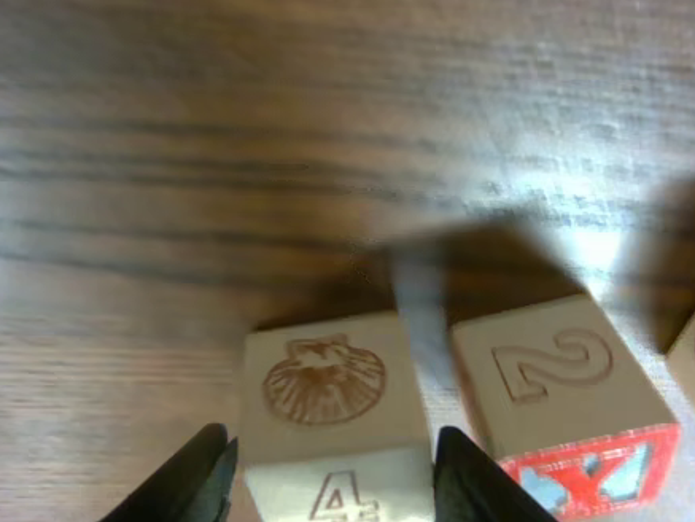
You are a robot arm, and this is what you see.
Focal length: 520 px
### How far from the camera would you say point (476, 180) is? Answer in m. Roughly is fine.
0.09 m.

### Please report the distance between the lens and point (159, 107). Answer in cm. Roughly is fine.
7 cm.

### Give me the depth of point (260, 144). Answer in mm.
78 mm.

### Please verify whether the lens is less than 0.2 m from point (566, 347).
Yep.

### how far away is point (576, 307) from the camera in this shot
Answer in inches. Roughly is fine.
4 in.

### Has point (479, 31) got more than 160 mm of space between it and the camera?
Nope.

